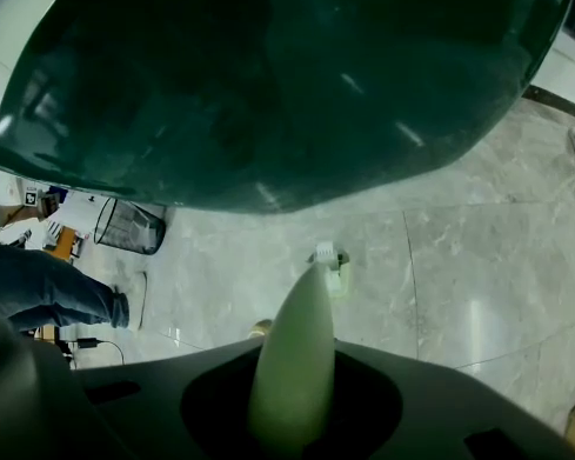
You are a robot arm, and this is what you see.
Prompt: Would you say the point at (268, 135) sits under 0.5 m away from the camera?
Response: Yep.

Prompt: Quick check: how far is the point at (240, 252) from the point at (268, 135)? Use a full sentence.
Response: The Euclidean distance from the point at (240, 252) to the point at (268, 135) measures 401 mm.

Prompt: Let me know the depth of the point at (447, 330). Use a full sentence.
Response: The point at (447, 330) lies at roughly 275 mm from the camera.

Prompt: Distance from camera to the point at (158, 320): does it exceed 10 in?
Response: Yep.

